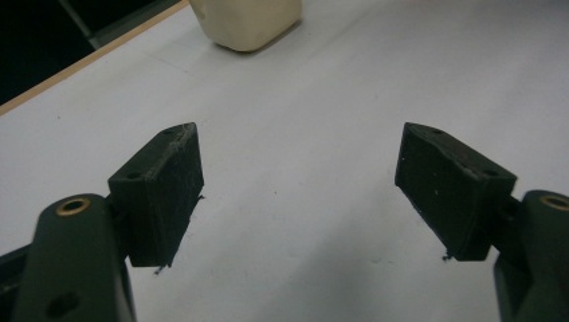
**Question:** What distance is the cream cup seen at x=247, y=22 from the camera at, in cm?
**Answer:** Approx. 23.7 centimeters.

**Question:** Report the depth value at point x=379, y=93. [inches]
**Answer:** Approx. 7.5 inches.

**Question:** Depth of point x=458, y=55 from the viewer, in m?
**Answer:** Approx. 0.196 meters.

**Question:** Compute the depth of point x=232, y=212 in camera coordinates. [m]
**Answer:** Approx. 0.157 meters.

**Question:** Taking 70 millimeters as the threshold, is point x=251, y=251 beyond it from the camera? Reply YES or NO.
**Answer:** YES.

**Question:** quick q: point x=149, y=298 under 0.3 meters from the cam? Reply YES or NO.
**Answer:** YES.

